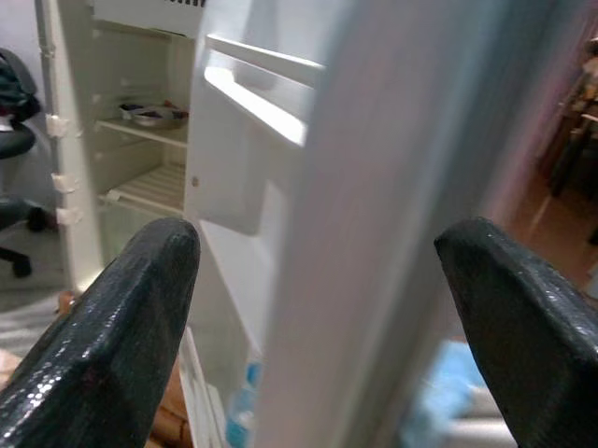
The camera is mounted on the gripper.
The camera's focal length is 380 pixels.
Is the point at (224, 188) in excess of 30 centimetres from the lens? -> Yes.
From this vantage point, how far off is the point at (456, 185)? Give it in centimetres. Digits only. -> 20.6
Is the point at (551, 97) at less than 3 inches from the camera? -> No.
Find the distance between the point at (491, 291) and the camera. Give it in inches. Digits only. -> 3.1
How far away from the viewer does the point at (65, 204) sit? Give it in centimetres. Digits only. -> 84.1
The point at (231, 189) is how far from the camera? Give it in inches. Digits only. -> 22.6
